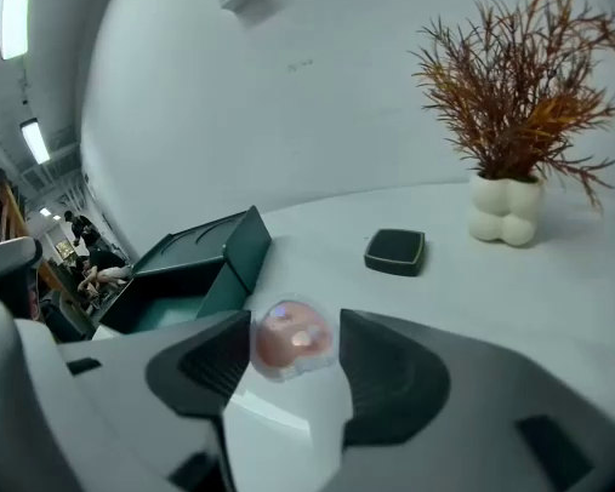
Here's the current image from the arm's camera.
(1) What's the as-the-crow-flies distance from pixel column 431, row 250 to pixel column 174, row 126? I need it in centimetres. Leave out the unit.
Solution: 84.1
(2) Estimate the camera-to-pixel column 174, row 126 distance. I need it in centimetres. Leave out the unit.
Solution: 49.3
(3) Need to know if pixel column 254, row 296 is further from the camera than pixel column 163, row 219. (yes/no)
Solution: no
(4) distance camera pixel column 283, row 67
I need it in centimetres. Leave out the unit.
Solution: 29.1
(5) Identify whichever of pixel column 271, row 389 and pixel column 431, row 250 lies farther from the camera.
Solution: pixel column 431, row 250
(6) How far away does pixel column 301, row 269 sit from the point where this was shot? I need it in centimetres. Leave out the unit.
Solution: 26.9
